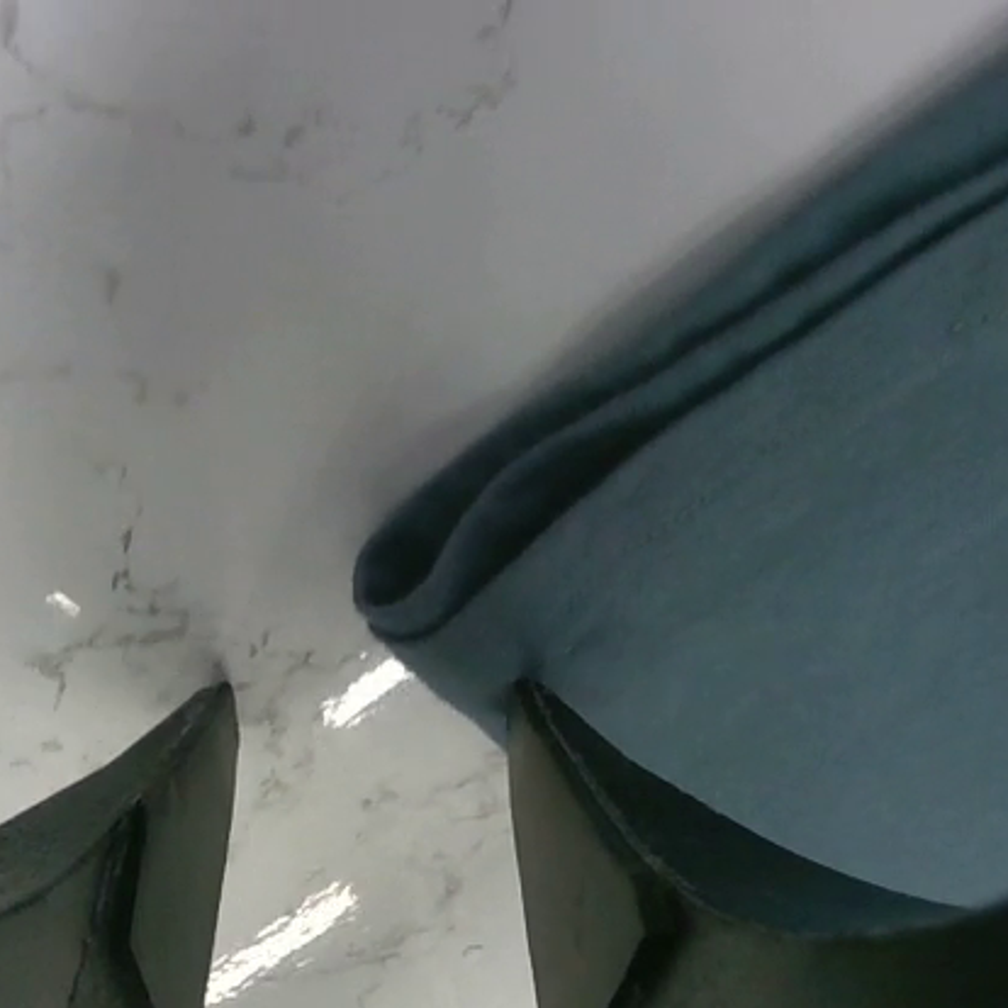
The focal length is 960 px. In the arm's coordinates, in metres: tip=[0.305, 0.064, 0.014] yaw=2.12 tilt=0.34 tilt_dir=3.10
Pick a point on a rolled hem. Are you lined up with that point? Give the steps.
Rolled hem: pixel (756, 563)
Going straight down, the gripper lands at: (361, 683)
Gap right in the picture ≈ 0.063 m
Gap up in the picture ≈ 0.017 m
Picture right, in the arm's axes = (cos(yaw), sin(yaw)) = (cos(2.12), sin(2.12)) = (-0.522, 0.853)
Picture up, in the arm's axes = (-sin(yaw), cos(yaw)) = (-0.853, -0.522)
Move = gap right × picture right + gap up × picture up = 0.063 × (-0.522, 0.853) + 0.017 × (-0.853, -0.522) = (-0.047, 0.045) m
Goal = tip + move = (0.305, 0.064) + (-0.047, 0.045) = (0.258, 0.109) m
Distance to move = √((-0.047)² + 0.045²) = 0.065 m
Lined up (within 0.02 m)? 0.065 ≥ 0.02, so no
